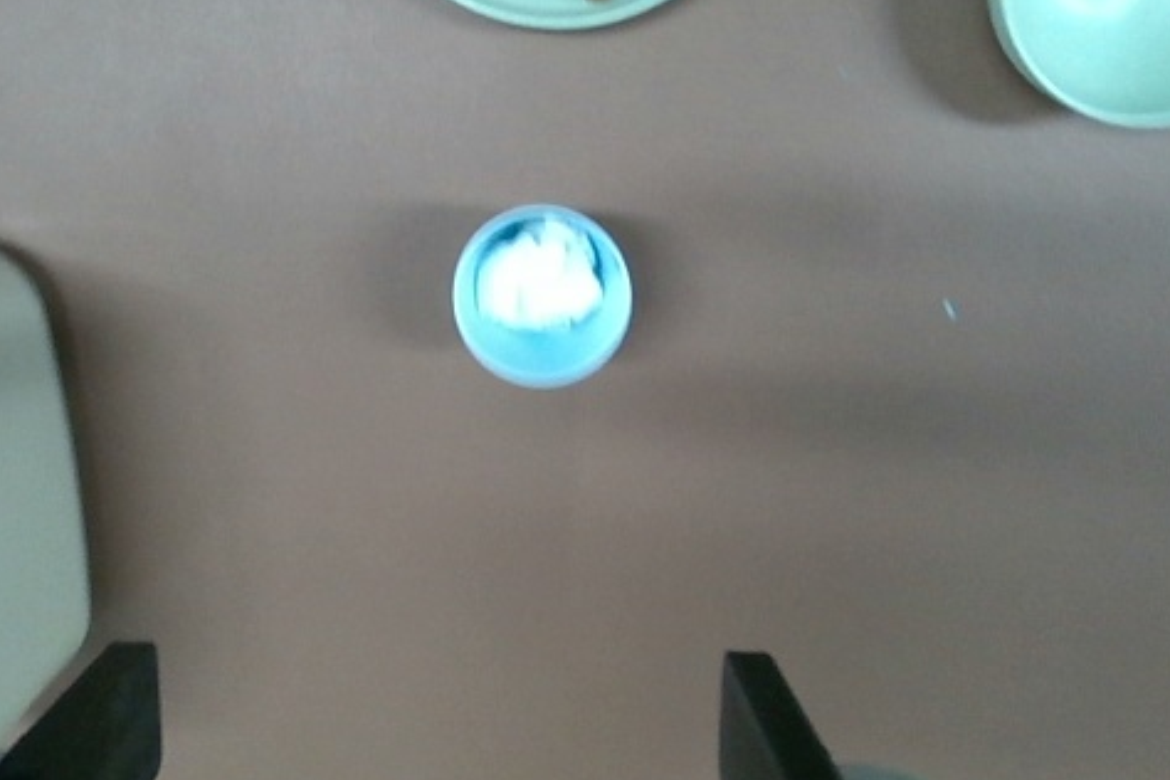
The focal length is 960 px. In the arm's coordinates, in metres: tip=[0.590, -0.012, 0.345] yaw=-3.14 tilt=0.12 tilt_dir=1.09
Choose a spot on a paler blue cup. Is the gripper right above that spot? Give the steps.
Paler blue cup: at (544, 294)
Going straight down, the gripper lands at: (513, 356)
Gap right in the picture: about 0.015 m
Gap up in the picture: about 0.026 m
Picture right, in the arm's axes = (cos(yaw), sin(yaw)) = (cos(-3.14), sin(-3.14)) = (-1.000, -0.002)
Picture up, in the arm's axes = (-sin(yaw), cos(yaw)) = (0.002, -1.000)
Move = gap right * picture right + gap up * picture up = 0.015 * (-1.000, -0.002) + 0.026 * (0.002, -1.000) = (-0.015, -0.026) m
Target = tip + move = (0.590, -0.012) + (-0.015, -0.026) = (0.575, -0.038) m
Length of the move = sqrt((-0.015)^2 + (-0.026)^2) = 0.030 m
Lined up (within 0.02 m)? 0.030 >= 0.02, so no
